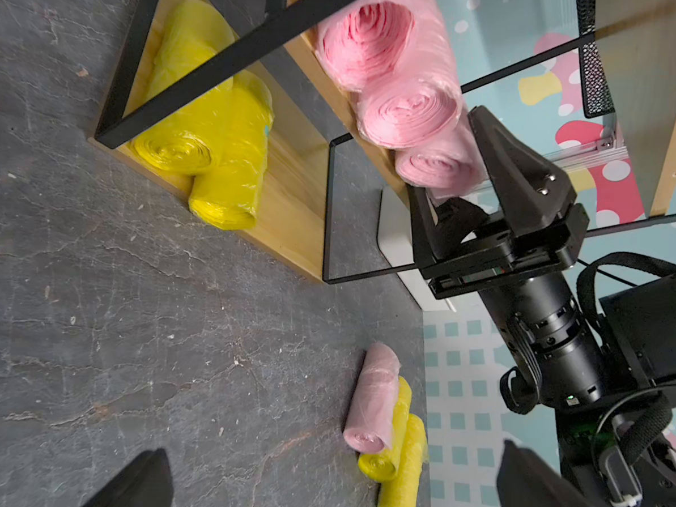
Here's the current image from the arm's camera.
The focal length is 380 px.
(1) Across, is the pink roll at pixel (367,434) bigger than 10 centimeters? True or false?
Solution: False
(2) From this vantage point, how far off is the stray yellow roll at pixel (398,498) in centimeters? Reply in plain English.
Solution: Its depth is about 49.2 centimeters.
(3) Estimate the distance from the camera to the pink roll at pixel (367,434). Measure in centimeters. Reply in plain English.
Solution: I'd say 44.9 centimeters.
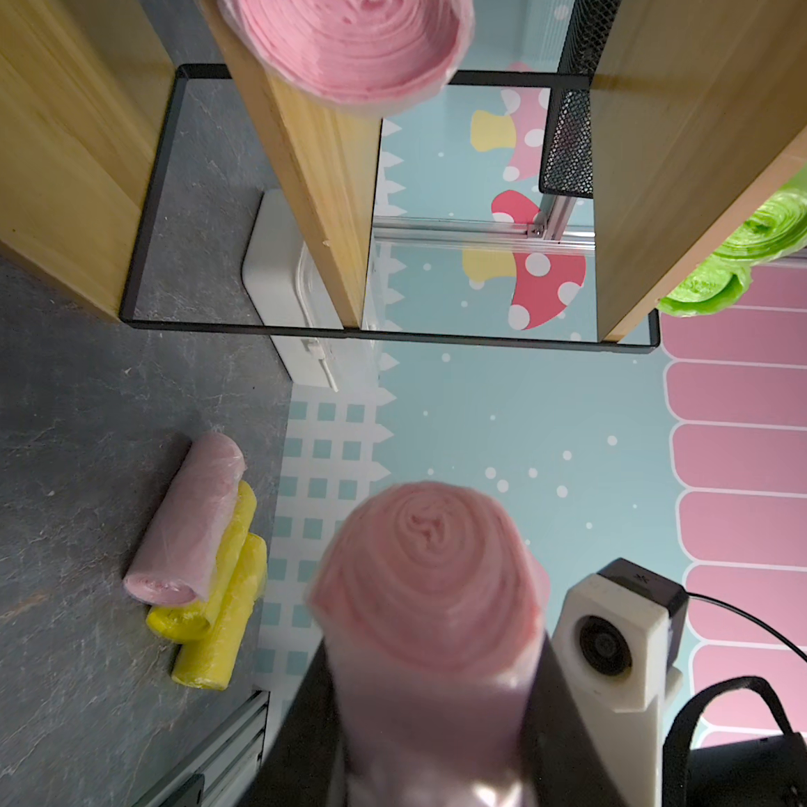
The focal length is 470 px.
(4) From this vantage point, how far off is the stray yellow roll at pixel (181,624) in centimeters? Reply in plain English.
Solution: Its depth is about 37.5 centimeters.
(5) Estimate the distance from the camera to the pink roll at pixel (167,578). Measure in centimeters. Reply in plain English.
Solution: I'd say 33.7 centimeters.
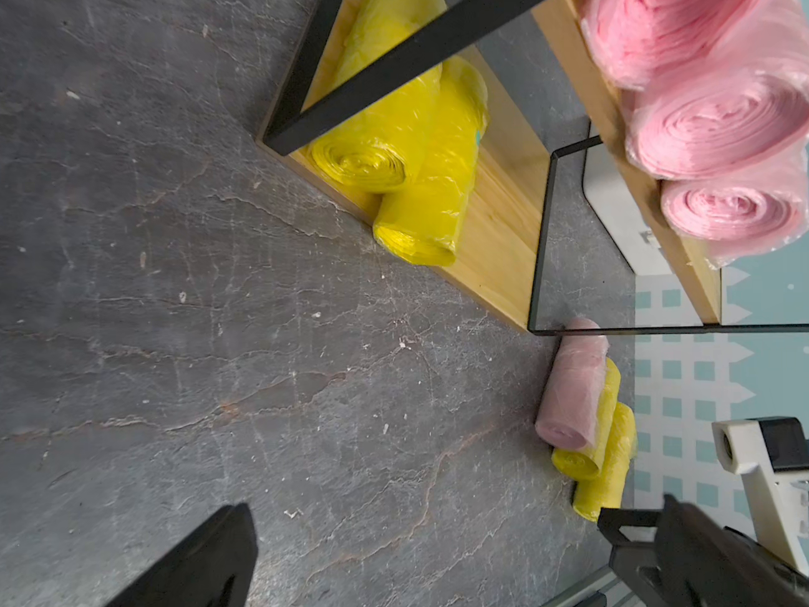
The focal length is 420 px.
(6) From this vantage point, how far off is the stray yellow roll at pixel (600,492) in centimeters? Reply in plain English.
Solution: Its depth is about 45.6 centimeters.
(7) Estimate the distance from the camera to the pink roll at pixel (566,420). Measure in centimeters. Reply in plain English.
Solution: I'd say 40.4 centimeters.
